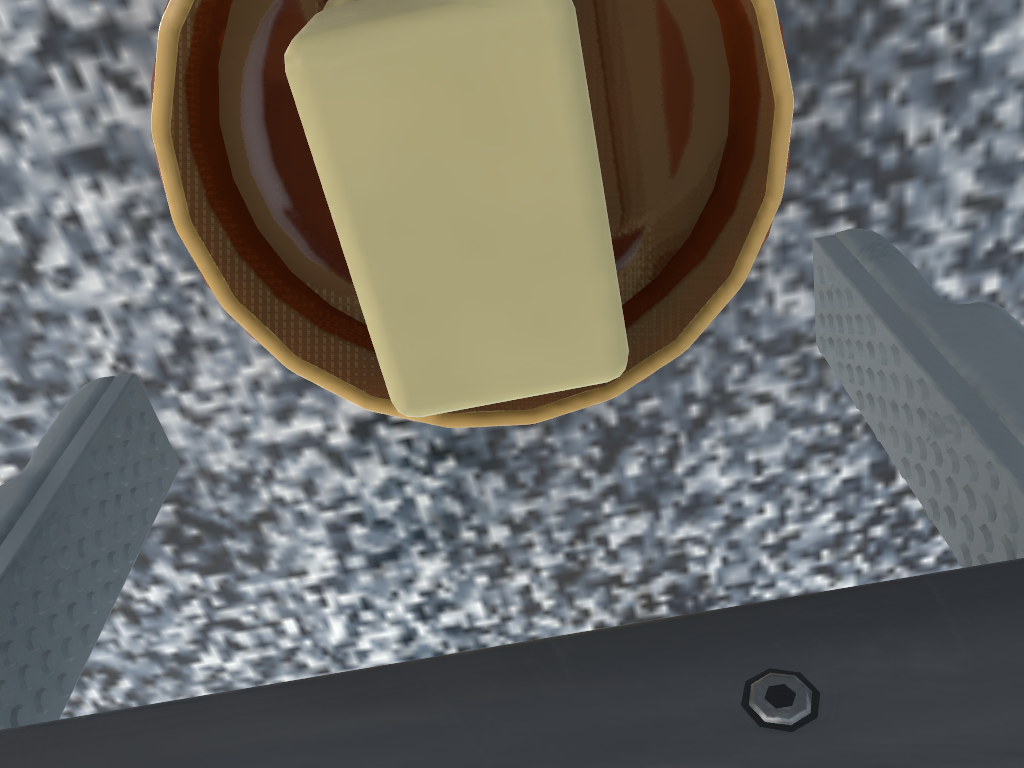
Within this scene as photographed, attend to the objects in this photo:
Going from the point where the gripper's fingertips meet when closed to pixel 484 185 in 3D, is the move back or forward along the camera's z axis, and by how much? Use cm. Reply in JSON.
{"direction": "forward", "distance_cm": 2.5}

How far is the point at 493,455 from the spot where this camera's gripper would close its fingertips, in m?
0.163

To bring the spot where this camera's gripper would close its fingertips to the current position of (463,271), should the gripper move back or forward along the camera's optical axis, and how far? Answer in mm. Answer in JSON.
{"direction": "forward", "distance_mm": 34}

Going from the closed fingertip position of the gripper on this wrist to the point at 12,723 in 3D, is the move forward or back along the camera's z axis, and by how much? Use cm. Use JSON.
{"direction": "back", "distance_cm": 4.6}

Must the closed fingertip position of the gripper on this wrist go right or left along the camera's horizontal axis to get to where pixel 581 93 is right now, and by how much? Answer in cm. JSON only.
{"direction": "right", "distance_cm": 1.9}

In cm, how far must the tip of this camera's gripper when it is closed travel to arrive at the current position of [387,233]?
4.3

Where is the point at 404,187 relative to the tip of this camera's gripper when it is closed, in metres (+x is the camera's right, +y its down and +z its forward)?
(-0.015, -0.034, 0.025)

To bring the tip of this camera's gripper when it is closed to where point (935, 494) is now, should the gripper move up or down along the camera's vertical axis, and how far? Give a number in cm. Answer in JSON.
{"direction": "down", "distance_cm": 1.8}

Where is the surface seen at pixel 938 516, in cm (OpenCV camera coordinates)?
(5.1, 1.6, 11.0)

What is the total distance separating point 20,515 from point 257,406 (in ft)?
0.595

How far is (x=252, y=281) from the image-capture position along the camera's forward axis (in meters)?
0.246

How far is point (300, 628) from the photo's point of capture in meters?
0.352

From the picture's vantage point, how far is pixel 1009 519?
90mm

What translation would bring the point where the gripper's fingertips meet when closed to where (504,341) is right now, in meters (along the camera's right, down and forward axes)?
(0.004, -0.005, 0.043)

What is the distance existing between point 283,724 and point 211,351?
241 mm

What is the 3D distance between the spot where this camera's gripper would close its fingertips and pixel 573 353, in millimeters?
49

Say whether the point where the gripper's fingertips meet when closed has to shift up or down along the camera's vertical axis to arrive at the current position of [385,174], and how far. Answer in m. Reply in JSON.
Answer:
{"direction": "up", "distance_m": 0.036}

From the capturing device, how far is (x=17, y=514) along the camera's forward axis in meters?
0.120

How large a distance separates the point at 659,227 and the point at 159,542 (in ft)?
0.681

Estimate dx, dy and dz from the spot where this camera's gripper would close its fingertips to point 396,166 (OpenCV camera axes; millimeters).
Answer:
(-16, -37, 22)
